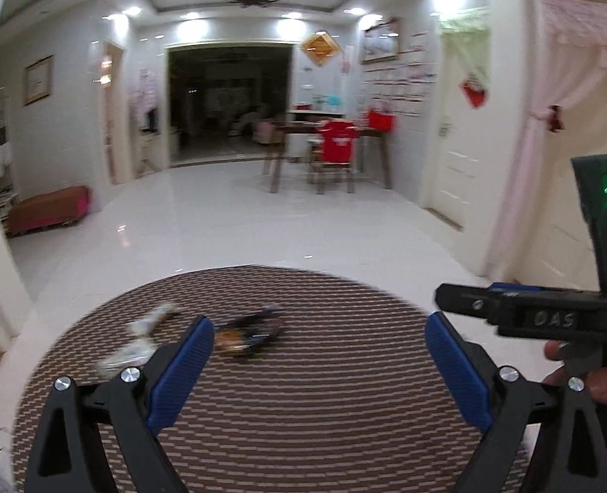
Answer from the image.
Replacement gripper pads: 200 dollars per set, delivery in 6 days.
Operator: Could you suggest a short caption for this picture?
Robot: Gripper over a striped table at home
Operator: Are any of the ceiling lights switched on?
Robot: Yes, several ceiling lights are glowing.
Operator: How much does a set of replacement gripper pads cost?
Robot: A set of replacement gripper pads costs 200 dollars.
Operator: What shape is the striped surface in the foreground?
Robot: Round
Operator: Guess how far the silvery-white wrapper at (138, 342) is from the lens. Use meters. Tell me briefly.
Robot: The distance from the camera to the silvery-white wrapper at (138, 342) is 0.29 m.
